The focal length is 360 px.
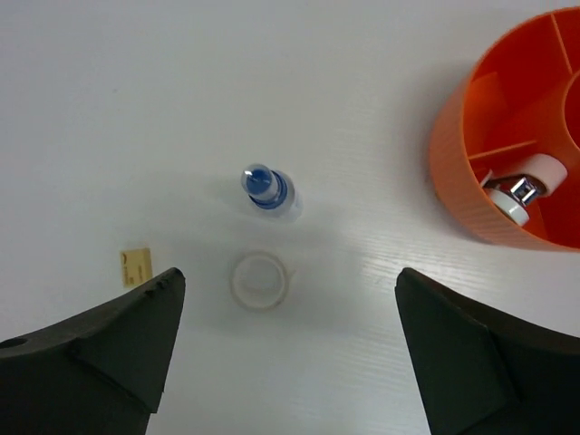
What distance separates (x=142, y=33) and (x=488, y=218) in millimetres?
331

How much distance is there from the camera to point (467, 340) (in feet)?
0.29

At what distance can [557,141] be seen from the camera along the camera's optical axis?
0.640 feet

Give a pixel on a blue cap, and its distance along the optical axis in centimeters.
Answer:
[269,189], 18.6 centimeters

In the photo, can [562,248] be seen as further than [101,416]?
Yes

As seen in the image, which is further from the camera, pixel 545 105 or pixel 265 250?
pixel 265 250

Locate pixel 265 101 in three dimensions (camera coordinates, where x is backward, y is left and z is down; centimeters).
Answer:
(-31.6, 2.5, -10.6)

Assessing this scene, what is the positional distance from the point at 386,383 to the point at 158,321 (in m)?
0.24

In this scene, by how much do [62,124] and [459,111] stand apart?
13.25 inches

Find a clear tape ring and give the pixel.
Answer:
(261, 279)

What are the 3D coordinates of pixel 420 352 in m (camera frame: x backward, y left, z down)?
(-0.122, -0.043, 0.046)

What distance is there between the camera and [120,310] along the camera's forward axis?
0.10 meters

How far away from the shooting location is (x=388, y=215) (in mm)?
303

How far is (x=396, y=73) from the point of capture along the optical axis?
31.0 centimetres

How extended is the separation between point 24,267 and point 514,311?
43.1 cm

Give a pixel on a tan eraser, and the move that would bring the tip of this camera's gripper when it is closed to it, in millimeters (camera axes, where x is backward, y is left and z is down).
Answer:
(136,266), offset (-156, 134, 17)

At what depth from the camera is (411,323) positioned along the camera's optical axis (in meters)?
0.13

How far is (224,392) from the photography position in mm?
304

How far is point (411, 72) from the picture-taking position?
30.9 cm

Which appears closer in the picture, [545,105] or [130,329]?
[130,329]

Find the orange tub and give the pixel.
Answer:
[471,154]
